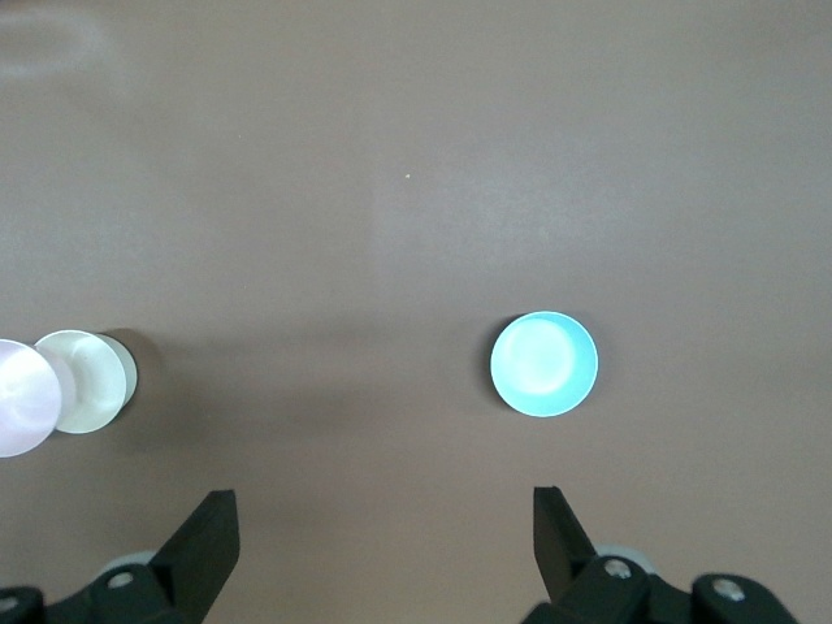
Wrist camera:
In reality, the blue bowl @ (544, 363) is twelve centimetres wide.
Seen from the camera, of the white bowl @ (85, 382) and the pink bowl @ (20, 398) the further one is the white bowl.
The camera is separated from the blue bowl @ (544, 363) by fifty-nine centimetres.
